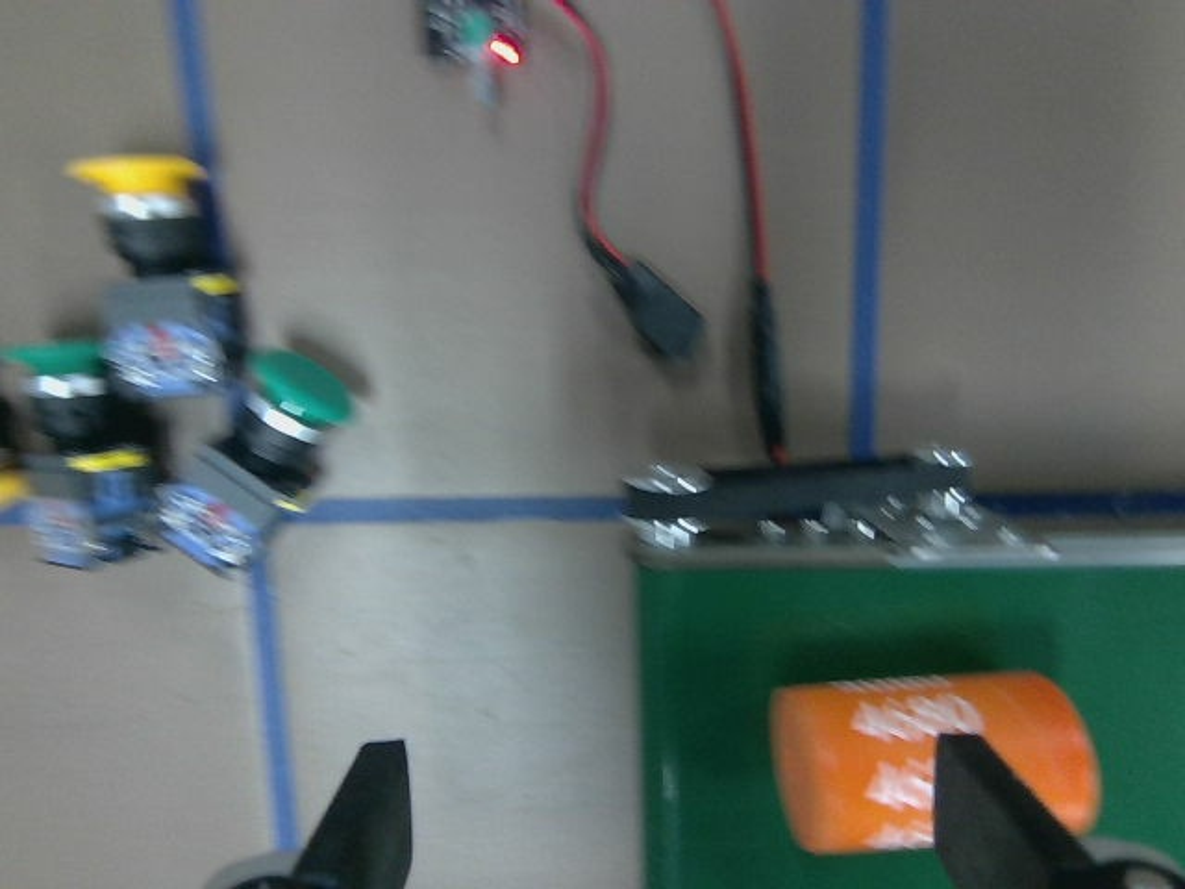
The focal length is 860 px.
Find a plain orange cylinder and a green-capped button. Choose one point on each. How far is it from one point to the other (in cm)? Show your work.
Plain orange cylinder: at (854, 741), depth ≈ 28.3 cm
Green-capped button: at (299, 388), depth ≈ 31.7 cm
Offset across the image ≈ 22.8 cm
Depth offset = 31.7 − 28.3 = 3.4 cm
Distance = √(offset across the image² + depth offset²) = √(22.8² + 3.4²) = 23.1 cm
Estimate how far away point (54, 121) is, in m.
0.319
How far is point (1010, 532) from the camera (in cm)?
33.1
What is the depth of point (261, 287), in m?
0.330
